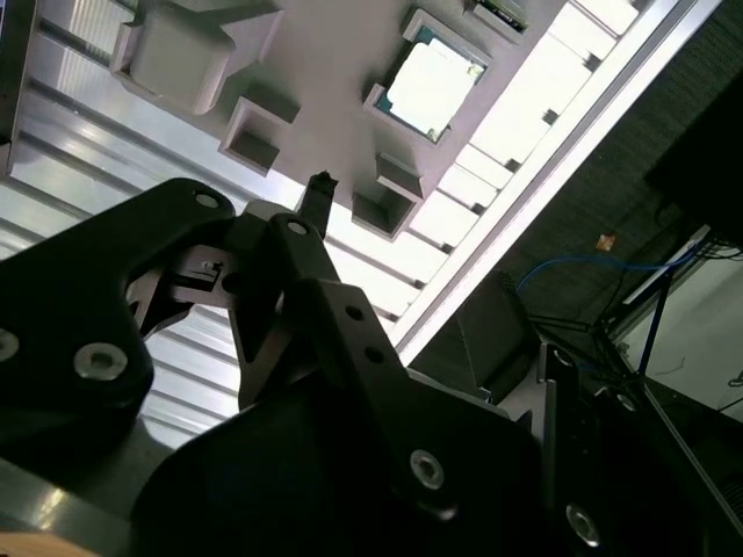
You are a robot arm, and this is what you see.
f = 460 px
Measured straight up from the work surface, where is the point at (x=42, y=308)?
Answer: about 27.1 cm
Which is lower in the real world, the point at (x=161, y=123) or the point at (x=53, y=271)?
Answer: the point at (x=161, y=123)
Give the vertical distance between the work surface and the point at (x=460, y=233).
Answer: about 0.0 cm
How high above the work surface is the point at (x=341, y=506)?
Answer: about 28.4 cm
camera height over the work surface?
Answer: about 32.0 cm
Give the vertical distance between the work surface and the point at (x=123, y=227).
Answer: about 24.5 cm
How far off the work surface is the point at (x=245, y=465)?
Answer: about 28.2 cm
